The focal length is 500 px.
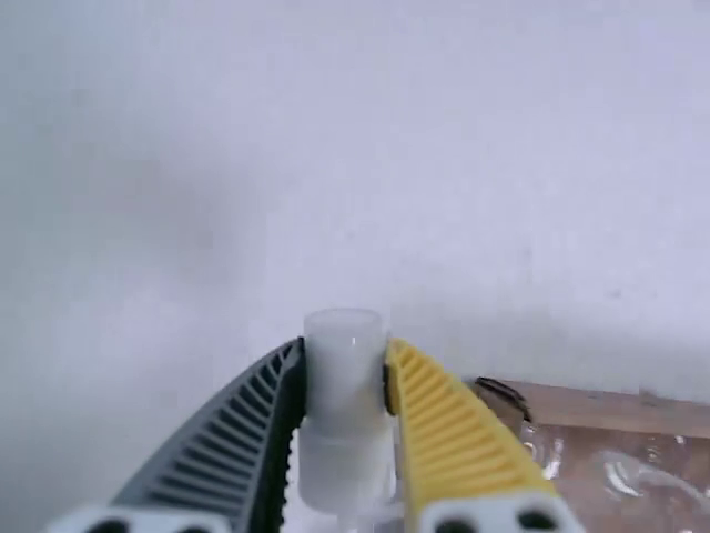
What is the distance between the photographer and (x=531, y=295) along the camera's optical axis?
0.700 feet

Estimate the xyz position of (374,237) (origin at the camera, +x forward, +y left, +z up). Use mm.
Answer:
(206, -8, 13)

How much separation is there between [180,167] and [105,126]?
3.2 cm

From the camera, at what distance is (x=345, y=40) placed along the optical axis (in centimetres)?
20.5

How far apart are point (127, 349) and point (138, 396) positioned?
0.062 feet

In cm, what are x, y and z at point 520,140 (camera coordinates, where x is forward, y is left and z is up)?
(21.4, -7.0, 5.5)

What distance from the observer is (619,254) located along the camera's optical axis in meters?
0.218

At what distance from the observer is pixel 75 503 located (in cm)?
19.1

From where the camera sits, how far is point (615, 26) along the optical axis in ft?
0.717

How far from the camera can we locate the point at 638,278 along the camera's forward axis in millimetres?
218

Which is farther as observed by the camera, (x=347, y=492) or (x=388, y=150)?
(x=388, y=150)

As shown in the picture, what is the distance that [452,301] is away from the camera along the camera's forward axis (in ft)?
0.687

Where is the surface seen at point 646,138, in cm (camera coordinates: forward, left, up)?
(22.0, -12.7, 5.7)

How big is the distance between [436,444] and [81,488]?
16.3 cm

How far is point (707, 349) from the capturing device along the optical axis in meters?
0.221

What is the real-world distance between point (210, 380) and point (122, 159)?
0.092 m

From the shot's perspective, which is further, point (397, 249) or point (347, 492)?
point (397, 249)

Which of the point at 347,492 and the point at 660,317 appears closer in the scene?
the point at 347,492

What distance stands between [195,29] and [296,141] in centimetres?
5.8

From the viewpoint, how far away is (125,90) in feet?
0.640

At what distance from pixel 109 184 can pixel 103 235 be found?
0.065 feet
